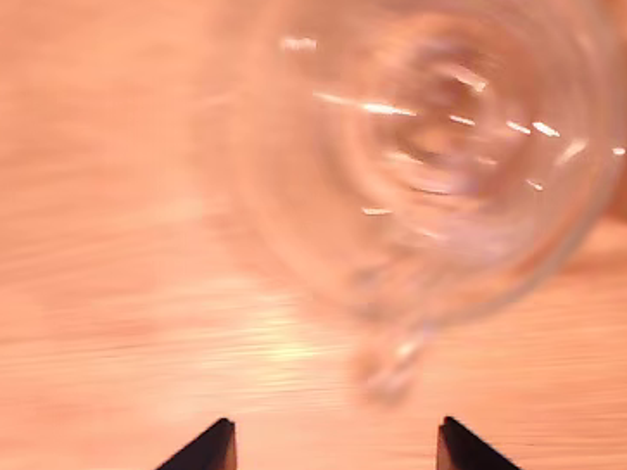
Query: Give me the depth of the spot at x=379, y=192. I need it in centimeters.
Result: 22.8 centimeters
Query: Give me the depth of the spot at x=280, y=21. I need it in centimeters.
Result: 22.7 centimeters
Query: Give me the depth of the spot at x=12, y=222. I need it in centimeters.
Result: 25.3 centimeters
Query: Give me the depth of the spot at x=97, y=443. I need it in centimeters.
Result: 26.0 centimeters
